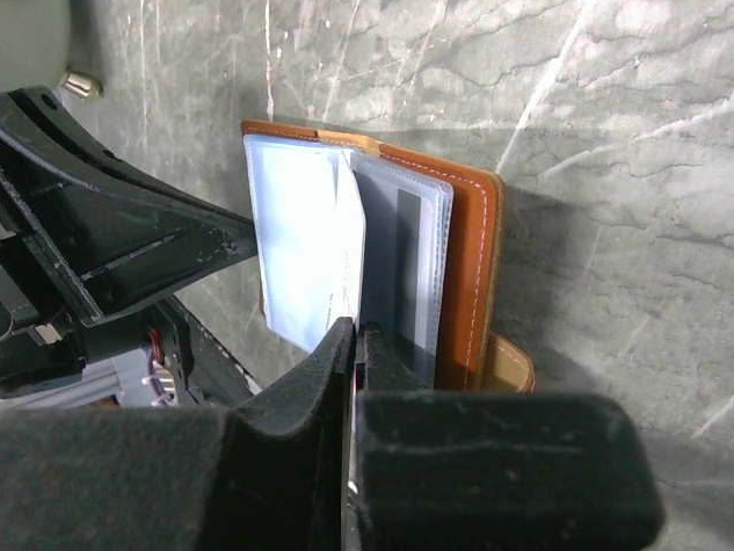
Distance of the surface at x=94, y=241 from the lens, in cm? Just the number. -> 20.2
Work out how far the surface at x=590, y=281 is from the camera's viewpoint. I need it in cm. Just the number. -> 11.3
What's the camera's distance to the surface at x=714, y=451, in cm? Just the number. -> 10.1
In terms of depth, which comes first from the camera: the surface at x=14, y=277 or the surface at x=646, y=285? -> surface at x=646, y=285
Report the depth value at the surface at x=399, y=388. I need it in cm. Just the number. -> 8.7
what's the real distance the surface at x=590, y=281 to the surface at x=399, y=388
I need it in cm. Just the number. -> 6.0
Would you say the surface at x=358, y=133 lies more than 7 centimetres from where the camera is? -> yep
